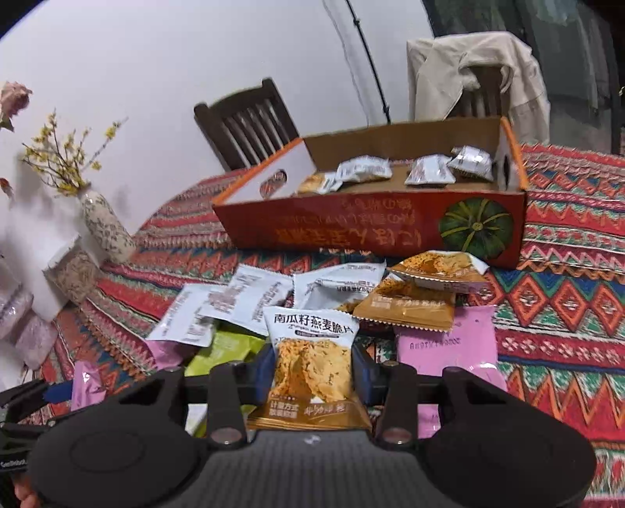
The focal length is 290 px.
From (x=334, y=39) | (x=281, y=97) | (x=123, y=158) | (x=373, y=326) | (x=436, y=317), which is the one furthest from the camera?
(x=334, y=39)

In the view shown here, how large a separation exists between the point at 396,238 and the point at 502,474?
20.4cm

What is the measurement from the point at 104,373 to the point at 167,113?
720 mm

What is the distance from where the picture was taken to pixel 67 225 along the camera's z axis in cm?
48.1

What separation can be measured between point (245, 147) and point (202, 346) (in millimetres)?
841

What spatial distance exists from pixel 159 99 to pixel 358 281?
80.3 centimetres

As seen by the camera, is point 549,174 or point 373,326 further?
point 549,174

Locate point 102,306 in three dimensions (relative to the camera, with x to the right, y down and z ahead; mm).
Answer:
(-356, 42, 395)

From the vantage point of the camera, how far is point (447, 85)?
0.750 metres

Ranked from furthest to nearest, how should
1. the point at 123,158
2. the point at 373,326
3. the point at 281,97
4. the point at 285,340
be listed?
the point at 281,97
the point at 123,158
the point at 373,326
the point at 285,340

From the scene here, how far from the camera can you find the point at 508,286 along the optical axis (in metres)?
0.178

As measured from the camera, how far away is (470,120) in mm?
287

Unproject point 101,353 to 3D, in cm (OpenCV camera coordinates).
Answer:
(-27.5, 9.2, 29.6)

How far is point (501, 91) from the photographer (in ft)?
2.189

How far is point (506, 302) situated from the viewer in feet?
0.554

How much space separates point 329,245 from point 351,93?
1429mm

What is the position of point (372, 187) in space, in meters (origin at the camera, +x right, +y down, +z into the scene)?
(0.076, -0.122, 0.356)

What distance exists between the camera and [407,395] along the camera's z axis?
73 millimetres

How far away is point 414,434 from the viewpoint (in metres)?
0.057

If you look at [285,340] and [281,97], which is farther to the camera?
[281,97]

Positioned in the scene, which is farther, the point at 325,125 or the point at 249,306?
the point at 325,125

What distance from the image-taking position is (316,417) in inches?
3.99

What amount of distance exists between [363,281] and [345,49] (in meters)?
1.561
